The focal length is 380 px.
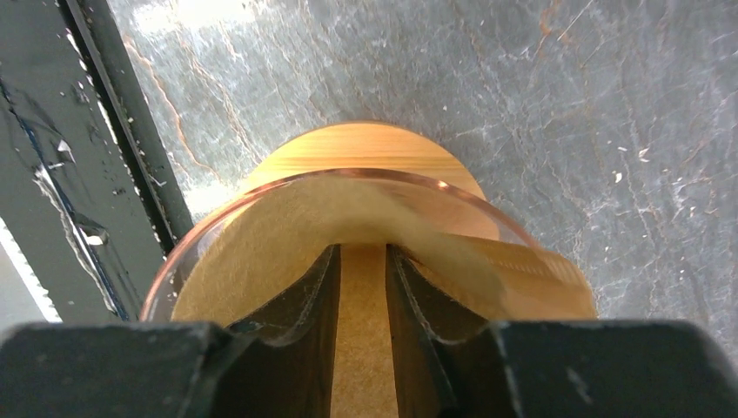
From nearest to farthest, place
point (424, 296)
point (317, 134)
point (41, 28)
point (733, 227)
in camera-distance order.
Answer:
point (424, 296) → point (317, 134) → point (41, 28) → point (733, 227)

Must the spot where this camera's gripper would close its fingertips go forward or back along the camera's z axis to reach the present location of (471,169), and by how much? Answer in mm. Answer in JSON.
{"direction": "forward", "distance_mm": 150}

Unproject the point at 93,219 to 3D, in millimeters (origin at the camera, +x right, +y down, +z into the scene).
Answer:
(-225, 8, 305)

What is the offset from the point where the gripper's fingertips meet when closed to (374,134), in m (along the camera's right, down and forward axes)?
(0.005, -0.048, 0.001)

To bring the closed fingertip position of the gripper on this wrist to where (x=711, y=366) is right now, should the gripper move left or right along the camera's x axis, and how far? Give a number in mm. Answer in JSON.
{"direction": "right", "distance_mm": 32}

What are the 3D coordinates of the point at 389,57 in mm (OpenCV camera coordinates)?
(16, -110, 270)

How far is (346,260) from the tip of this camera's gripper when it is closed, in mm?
16

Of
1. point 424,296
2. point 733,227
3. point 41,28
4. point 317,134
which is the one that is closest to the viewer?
point 424,296

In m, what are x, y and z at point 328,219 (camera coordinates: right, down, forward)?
(-0.016, 0.004, 0.152)

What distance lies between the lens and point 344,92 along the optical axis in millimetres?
278

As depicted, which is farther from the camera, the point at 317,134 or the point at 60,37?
the point at 60,37

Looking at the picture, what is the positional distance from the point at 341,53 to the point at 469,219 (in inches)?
7.00

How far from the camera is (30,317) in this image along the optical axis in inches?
13.18

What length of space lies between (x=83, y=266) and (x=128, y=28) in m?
0.20

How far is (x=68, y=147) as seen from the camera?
28.6 cm

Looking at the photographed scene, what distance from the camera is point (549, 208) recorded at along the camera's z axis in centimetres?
31.2

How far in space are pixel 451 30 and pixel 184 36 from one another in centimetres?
18.9

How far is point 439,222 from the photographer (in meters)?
0.15

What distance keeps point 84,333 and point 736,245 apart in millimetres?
457

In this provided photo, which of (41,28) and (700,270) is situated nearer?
(41,28)

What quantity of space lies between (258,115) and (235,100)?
19 millimetres

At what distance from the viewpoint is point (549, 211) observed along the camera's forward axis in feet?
1.03

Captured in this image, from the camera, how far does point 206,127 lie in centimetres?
28.5

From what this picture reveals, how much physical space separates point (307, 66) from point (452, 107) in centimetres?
11.2

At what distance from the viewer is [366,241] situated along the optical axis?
0.16m

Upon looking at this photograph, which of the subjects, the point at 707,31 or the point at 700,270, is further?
the point at 700,270

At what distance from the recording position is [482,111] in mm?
284
